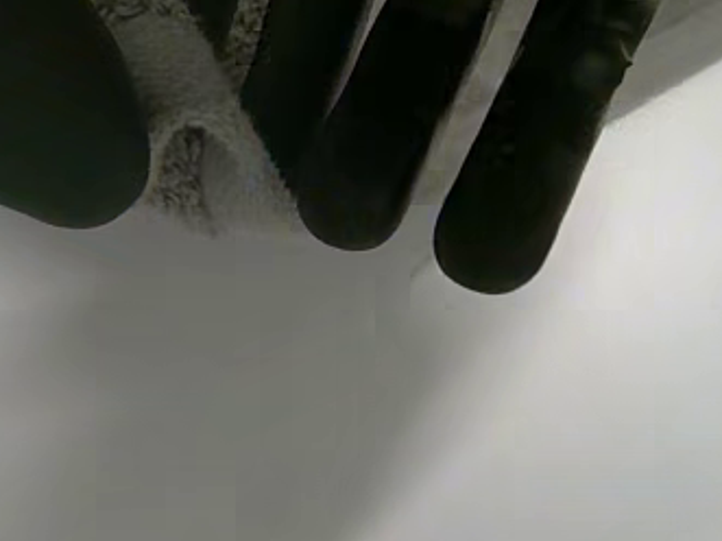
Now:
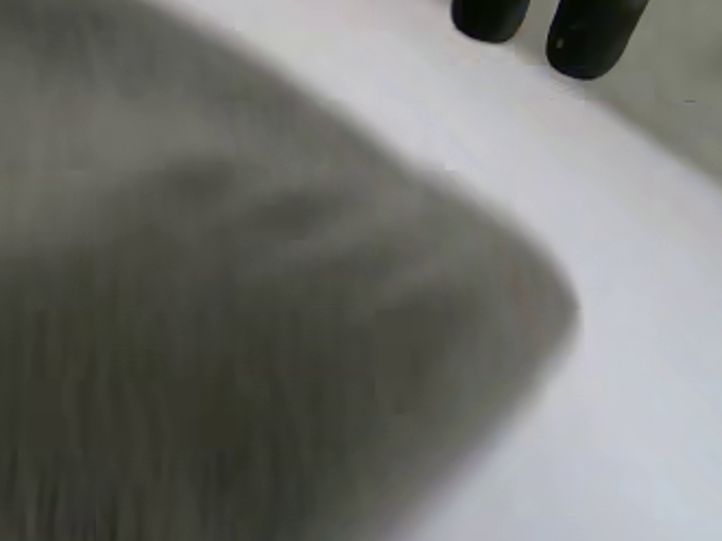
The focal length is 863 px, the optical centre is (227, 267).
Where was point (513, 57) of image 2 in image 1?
out of view
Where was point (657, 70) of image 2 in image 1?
out of view
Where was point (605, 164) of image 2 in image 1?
out of view
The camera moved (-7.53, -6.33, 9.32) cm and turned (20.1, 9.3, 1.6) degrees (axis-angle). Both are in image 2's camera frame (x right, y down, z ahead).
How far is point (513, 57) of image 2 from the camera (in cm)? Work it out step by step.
In image 1: out of view, so can't triangulate
Depth ≈ 64.8 cm
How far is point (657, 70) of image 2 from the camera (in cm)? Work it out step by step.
In image 1: out of view, so can't triangulate
Depth ≈ 61.2 cm
